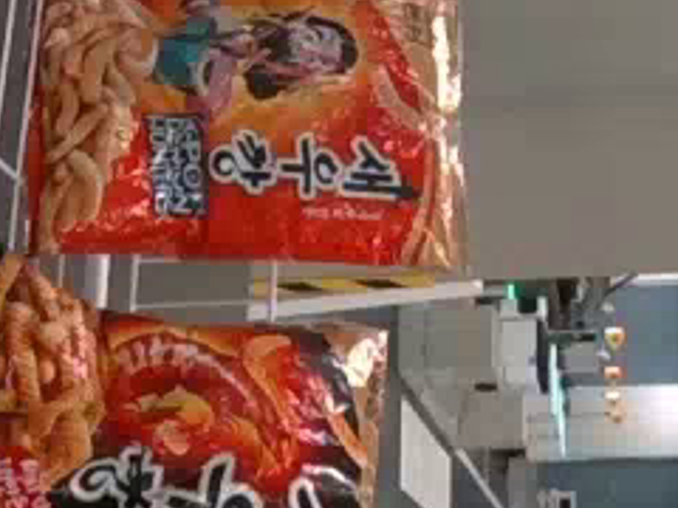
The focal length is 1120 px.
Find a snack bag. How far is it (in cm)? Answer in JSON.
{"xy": [224, 114], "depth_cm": 52.9}
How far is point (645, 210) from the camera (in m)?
1.975
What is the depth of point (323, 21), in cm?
54.5
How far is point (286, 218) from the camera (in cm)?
53.0
